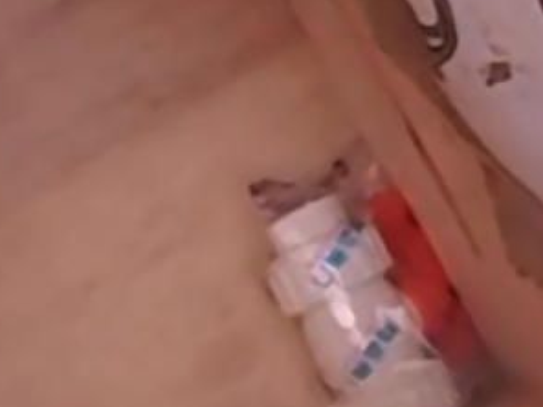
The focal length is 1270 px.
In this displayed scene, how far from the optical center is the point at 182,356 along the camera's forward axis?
0.56m

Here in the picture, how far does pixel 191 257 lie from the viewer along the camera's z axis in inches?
22.31

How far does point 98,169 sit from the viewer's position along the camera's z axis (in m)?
0.56

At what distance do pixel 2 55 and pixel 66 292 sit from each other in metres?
0.11

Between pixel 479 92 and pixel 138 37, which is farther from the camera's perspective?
pixel 138 37

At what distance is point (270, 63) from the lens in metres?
0.58

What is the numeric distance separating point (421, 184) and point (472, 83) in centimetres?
25.3

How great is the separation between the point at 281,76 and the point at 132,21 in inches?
2.79

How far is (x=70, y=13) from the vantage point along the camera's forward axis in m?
0.57

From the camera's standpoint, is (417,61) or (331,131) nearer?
(417,61)

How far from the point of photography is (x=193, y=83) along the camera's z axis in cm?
57.5

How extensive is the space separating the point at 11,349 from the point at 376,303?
15.8cm

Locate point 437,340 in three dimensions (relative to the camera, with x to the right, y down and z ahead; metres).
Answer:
(0.072, 0.059, 0.546)

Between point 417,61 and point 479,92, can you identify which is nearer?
point 479,92

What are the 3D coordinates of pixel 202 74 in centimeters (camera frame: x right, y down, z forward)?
(-3.1, -5.8, 57.6)

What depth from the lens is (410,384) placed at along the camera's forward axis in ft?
1.69

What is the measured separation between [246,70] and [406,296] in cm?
12.6

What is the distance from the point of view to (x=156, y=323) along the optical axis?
562 mm

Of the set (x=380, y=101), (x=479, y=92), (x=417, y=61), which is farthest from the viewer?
(x=380, y=101)

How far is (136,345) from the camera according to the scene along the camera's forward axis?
560 mm

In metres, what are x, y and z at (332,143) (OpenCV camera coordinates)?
(0.028, -0.027, 0.570)

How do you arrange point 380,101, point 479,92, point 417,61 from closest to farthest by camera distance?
point 479,92 < point 417,61 < point 380,101
